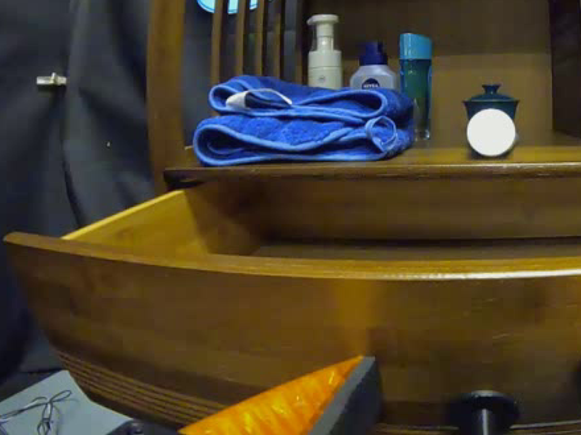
the lidded cup observed depth: 297 millimeters.
the pulled-out brown wooden drawer at (472,318) distance from lens: 133 millimeters.
closer to camera (the surface at (410,230) vs the surface at (256,136)): The surface at (256,136).
Euclidean the surface at (572,158)–the countertop at (577,157): 4 millimeters.
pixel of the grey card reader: Not in view.
the folded blue towel at (301,121) distance from lens: 358 millimeters.
